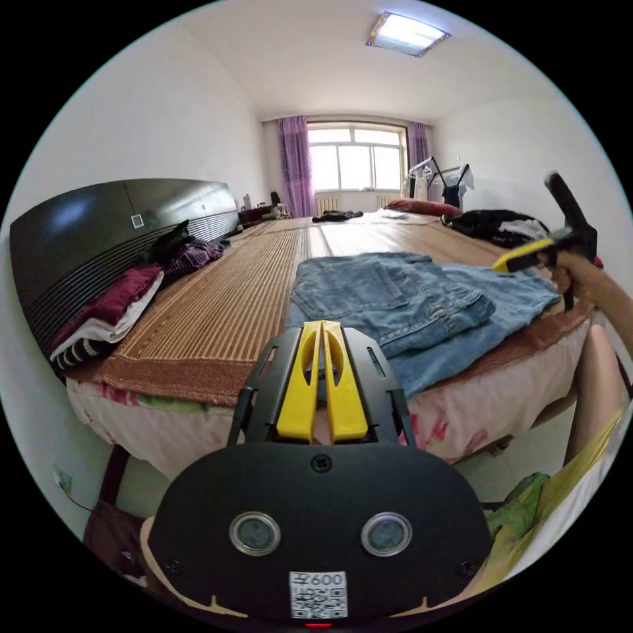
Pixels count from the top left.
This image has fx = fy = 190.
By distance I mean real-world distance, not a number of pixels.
So how far is point (186, 192) from point (204, 291)?
7.1 feet
For this photo, is point (435, 332) or point (283, 312) closer to the camera?
It looks like point (435, 332) is nearer.
So how far away from us is point (175, 202) in this picture?
Close to 4.9 feet.
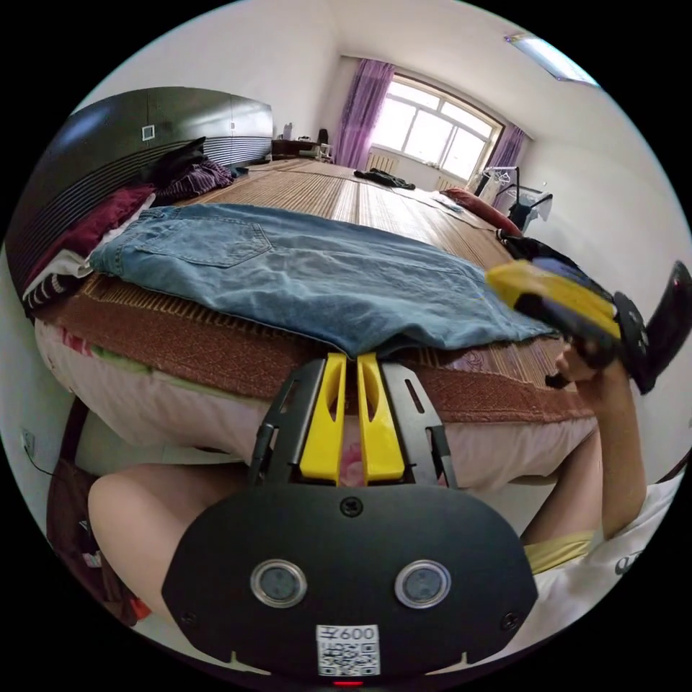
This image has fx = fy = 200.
So how far is point (512, 246) from point (228, 250)?
6.3 feet
For this photo, is point (228, 250) or point (468, 236) closer to the camera?
It looks like point (228, 250) is nearer.
So how far away from us is point (512, 246) in this picture?
Close to 4.0 feet.
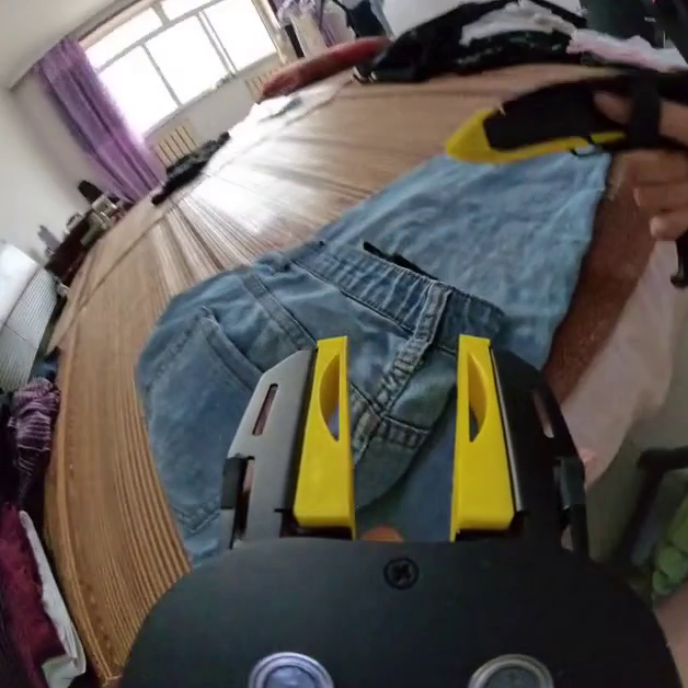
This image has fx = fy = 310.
So how far is point (494, 264) from point (210, 354)?
1.5 feet
For this photo, is point (213, 219) or point (164, 354) closer to the camera?
It looks like point (164, 354) is nearer.
So how far away from us is point (210, 354) in this picture?
Close to 1.6 feet.
